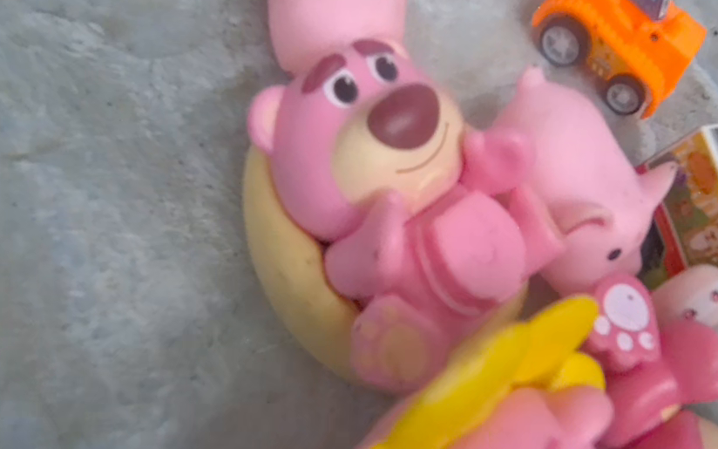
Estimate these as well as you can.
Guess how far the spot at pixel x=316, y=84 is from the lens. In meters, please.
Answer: ~0.099 m
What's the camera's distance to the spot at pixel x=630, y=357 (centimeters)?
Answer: ~9.5 cm
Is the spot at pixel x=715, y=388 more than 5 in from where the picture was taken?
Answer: No
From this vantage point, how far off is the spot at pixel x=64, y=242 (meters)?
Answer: ~0.114 m
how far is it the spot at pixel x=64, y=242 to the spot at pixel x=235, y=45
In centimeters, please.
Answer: ~5.3 cm
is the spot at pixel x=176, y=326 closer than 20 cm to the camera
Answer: Yes
